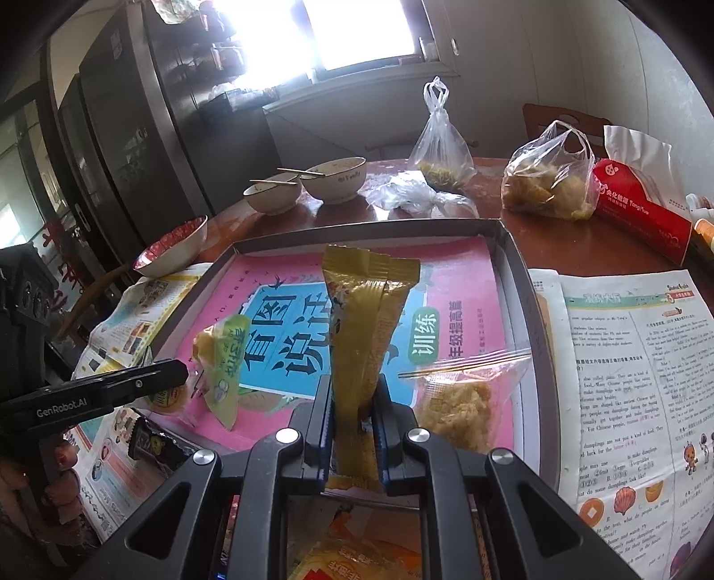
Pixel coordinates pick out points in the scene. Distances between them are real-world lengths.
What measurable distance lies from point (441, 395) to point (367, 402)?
0.133 ft

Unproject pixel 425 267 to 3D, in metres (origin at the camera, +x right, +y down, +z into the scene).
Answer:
(0.062, -0.039, 0.232)

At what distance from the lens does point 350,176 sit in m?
0.384

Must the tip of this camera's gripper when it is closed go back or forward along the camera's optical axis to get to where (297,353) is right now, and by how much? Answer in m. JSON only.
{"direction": "forward", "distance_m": 0.068}

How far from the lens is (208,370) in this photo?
0.184 metres

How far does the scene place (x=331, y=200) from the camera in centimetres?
42.5

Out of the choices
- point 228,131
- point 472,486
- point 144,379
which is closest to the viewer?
point 472,486

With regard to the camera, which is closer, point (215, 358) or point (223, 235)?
point (215, 358)

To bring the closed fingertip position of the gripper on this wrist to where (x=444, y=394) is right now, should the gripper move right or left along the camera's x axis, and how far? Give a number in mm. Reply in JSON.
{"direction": "right", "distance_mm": 40}

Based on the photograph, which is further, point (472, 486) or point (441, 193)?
point (441, 193)

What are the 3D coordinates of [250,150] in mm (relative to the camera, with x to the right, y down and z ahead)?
(-457, -709, 988)

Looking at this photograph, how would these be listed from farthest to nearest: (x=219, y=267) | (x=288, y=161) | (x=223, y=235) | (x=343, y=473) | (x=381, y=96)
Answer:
(x=288, y=161) > (x=381, y=96) > (x=223, y=235) > (x=219, y=267) > (x=343, y=473)

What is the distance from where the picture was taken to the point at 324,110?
3.312ft

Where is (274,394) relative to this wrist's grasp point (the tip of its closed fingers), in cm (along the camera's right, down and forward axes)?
(-5.6, 2.0, 4.6)

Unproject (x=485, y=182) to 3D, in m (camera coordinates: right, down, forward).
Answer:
(0.225, -0.222, 0.393)

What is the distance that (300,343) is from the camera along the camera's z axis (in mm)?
204

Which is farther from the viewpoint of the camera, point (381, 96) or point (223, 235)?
point (381, 96)

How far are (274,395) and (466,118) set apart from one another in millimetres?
1259

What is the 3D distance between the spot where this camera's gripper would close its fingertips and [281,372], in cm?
8.0

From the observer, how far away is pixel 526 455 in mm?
103

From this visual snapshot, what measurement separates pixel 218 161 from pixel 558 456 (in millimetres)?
1154

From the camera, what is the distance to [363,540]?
0.093 metres

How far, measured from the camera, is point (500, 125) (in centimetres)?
85.4

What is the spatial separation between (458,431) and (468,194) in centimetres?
37.2

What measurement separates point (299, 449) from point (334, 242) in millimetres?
235

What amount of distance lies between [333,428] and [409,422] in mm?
28

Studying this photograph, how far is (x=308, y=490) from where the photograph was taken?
0.215 ft
